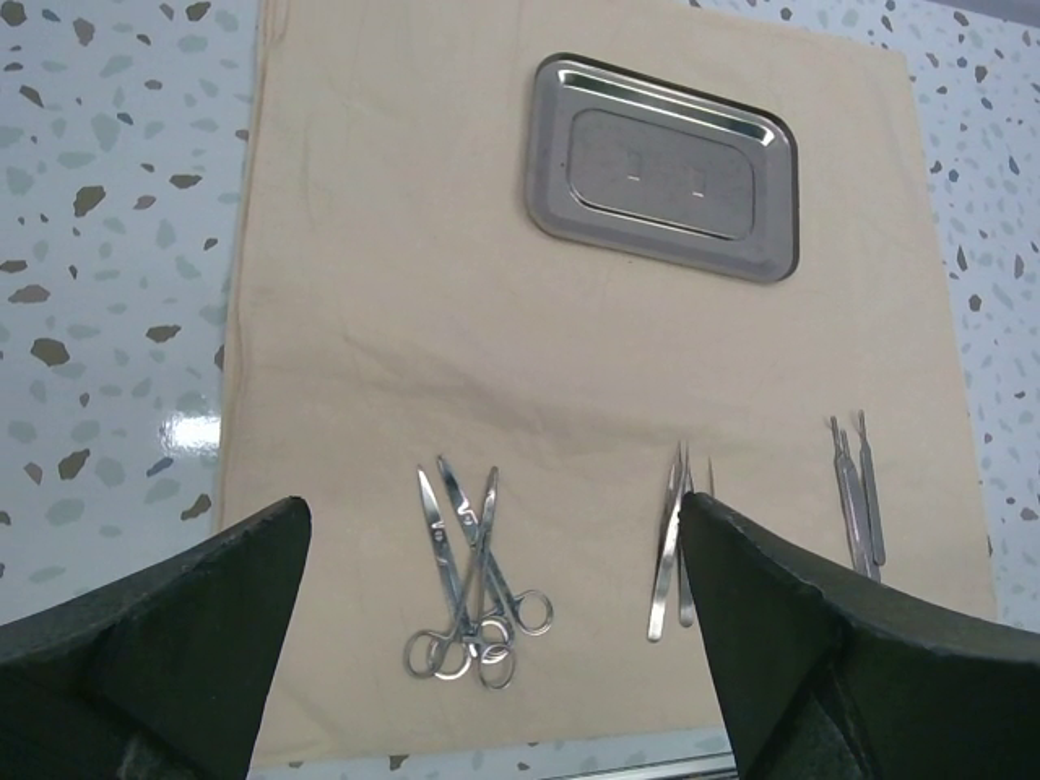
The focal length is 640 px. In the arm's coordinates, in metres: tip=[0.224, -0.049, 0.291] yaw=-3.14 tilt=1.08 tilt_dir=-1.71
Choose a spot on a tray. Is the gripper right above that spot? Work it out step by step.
Tray: pixel (662, 168)
Where the gripper would land: (401, 522)
Error right in the image ≈ 0.199 m
Error up in the image ≈ 0.291 m
Image right, in the arm's axes = (cos(yaw), sin(yaw)) = (cos(-3.14), sin(-3.14)) = (-1.000, -0.002)
Image up, in the arm's axes = (-sin(yaw), cos(yaw)) = (0.002, -1.000)
Move = error right × image right + error up × image up = 0.199 × (-1.000, -0.002) + 0.291 × (0.002, -1.000) = (-0.198, -0.291) m
New position = tip + move = (0.224, -0.049) + (-0.198, -0.291) = (0.026, -0.340) m
Length of the move = √((-0.198)² + (-0.291)²) = 0.352 m
Lined up (within 0.02 m)? 0.352 ≥ 0.02, so no
